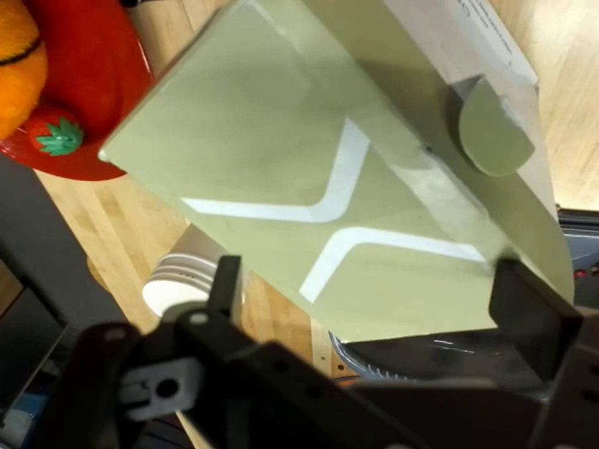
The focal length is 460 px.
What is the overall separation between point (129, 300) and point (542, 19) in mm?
610

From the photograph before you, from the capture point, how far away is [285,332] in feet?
1.977

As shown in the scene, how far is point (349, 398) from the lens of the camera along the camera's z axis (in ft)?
0.268

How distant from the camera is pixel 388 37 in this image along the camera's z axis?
0.132 metres

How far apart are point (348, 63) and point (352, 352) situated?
0.371 metres

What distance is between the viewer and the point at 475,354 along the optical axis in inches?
18.43

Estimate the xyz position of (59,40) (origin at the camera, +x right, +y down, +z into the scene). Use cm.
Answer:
(-18.2, -13.9, 34.1)

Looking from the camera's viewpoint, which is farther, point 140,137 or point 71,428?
point 140,137

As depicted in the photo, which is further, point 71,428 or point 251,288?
point 251,288

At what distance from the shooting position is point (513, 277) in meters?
0.148

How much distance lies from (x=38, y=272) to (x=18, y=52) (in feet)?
10.137

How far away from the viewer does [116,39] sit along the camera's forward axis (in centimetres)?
30.9

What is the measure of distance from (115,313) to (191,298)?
118.49 inches

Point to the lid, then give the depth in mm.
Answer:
(272, 137), 146 mm

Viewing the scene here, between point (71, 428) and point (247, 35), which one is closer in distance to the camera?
point (71, 428)

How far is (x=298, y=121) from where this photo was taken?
0.138 m

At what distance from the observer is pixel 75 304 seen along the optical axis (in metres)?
3.170

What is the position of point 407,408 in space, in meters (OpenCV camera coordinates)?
(0.021, 0.035, 0.089)
